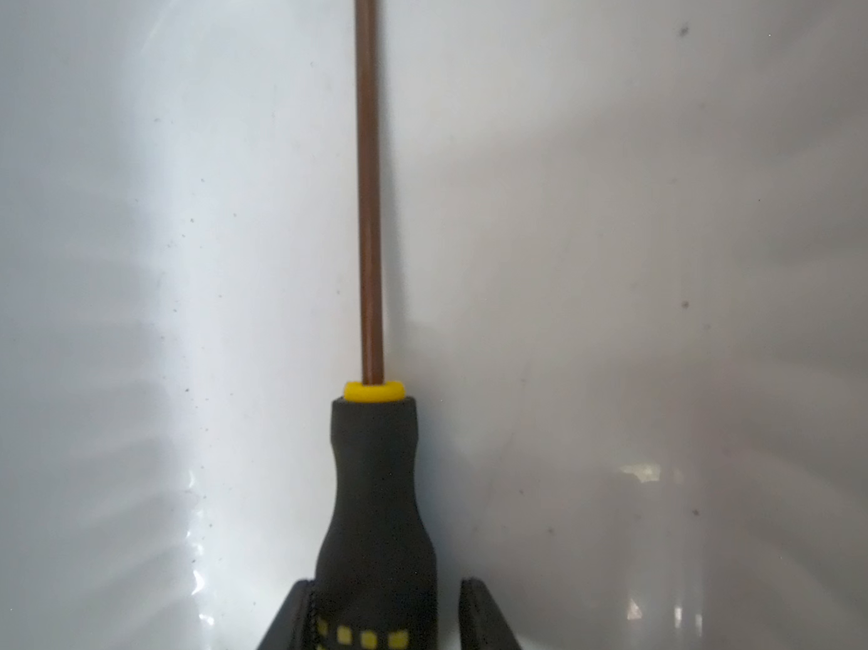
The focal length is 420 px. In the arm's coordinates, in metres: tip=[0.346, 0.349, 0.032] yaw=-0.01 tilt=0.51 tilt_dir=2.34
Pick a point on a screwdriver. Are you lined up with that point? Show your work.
Screwdriver: pixel (371, 466)
Where the gripper would land: (393, 603)
Error right in the image ≈ -0.002 m
Error up in the image ≈ 0.031 m
Image right, in the arm's axes = (cos(yaw), sin(yaw)) = (cos(-0.01), sin(-0.01)) = (1.000, -0.010)
Image up, in the arm's axes = (-sin(yaw), cos(yaw)) = (0.010, 1.000)
Move = error right × image right + error up × image up = -0.002 × (1.000, -0.010) + 0.031 × (0.010, 1.000) = (-0.002, 0.031) m
Goal = tip + move = (0.346, 0.349) + (-0.002, 0.031) = (0.344, 0.380) m
Length of the move = √((-0.002)² + 0.031²) = 0.031 m
Lined up (within 0.02 m)? 0.031 ≥ 0.02, so no
